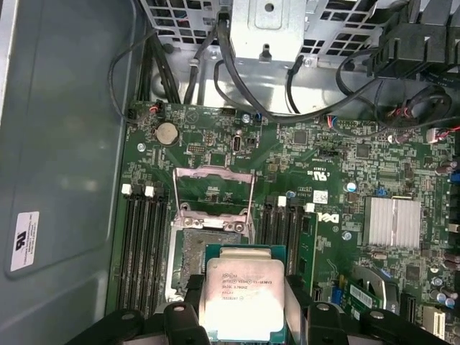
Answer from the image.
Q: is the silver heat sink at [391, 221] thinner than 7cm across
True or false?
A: true
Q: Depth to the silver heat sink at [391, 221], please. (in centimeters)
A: 24.8cm
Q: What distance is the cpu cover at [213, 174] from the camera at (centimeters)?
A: 26.2cm
